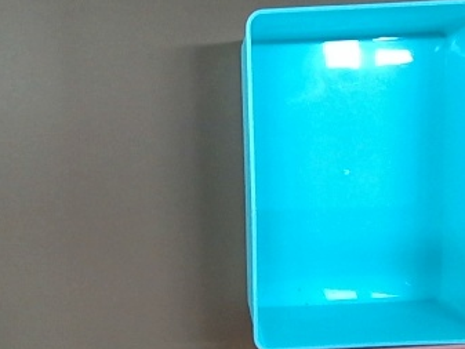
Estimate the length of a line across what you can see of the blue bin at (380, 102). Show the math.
True size: about 32.1 cm
Edges: (377, 4), (387, 345)
Size in the image = sqrt((387 - 377)^2 + (345 - 4)^2) = 341 px
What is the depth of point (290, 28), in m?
0.522
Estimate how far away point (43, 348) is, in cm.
61.7
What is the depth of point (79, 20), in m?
0.573
